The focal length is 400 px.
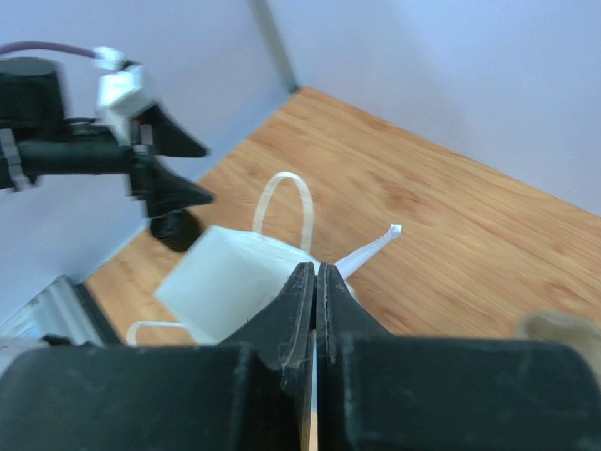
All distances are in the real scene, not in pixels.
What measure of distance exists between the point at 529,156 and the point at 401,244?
0.257 m

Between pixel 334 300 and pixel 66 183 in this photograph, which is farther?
pixel 66 183

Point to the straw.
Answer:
(369, 252)

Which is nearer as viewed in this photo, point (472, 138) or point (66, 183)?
point (472, 138)

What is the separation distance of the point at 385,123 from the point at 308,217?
28.5cm

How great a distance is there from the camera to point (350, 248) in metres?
0.748

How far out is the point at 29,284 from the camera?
893 mm

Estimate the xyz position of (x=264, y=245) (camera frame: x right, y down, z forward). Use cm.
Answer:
(-4.3, 2.4, 49.7)

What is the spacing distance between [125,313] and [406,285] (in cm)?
55.6

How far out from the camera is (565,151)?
1.947ft

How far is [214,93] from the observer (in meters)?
0.962

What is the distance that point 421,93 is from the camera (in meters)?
0.743

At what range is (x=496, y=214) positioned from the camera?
27.31 inches

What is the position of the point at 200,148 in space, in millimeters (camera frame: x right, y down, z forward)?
(-138, -107, 565)

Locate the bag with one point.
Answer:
(220, 282)

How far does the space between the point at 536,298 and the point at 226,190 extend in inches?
25.54

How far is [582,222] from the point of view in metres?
0.640

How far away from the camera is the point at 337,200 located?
816 millimetres

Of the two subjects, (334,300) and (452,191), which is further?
(452,191)
